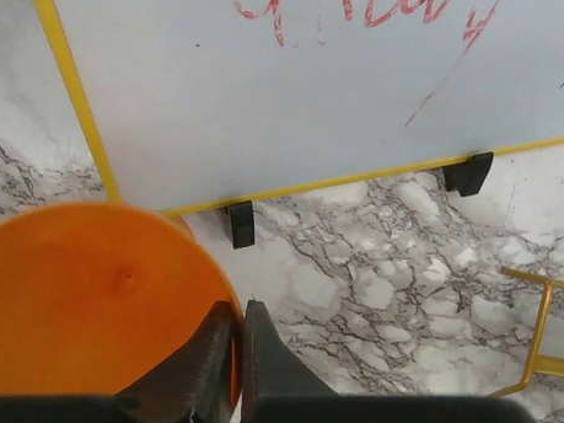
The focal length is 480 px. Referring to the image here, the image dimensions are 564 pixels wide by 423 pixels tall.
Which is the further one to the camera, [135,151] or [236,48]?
[135,151]

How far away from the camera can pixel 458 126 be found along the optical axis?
0.273m

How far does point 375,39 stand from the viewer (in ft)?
0.676

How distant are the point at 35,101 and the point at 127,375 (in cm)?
17.6

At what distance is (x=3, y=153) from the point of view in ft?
0.859

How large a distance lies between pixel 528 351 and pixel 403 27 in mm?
261

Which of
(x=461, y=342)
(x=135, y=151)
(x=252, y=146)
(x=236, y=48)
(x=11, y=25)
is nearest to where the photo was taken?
(x=236, y=48)

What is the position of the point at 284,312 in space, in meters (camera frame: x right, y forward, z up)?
(0.001, 0.304, -0.065)

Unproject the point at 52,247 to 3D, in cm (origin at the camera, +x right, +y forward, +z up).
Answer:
(-7.3, 14.9, -1.1)

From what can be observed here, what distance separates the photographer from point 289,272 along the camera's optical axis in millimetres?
304

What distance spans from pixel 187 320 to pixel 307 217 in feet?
0.501

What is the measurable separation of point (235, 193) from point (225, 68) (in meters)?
0.085

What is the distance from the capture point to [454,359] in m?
0.336

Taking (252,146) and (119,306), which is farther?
(252,146)

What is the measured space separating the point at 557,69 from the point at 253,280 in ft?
0.659

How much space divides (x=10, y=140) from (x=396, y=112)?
20.8 centimetres

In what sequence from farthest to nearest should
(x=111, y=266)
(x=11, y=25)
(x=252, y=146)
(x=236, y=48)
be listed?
(x=11, y=25) → (x=252, y=146) → (x=236, y=48) → (x=111, y=266)

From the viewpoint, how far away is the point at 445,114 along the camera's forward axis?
0.856ft

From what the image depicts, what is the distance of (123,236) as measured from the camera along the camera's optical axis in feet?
0.519

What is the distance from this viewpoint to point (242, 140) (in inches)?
9.15

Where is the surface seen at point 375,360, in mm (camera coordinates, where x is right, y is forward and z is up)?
(63, 321, -101)

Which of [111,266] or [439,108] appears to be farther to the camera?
[439,108]

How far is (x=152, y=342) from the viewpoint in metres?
0.166
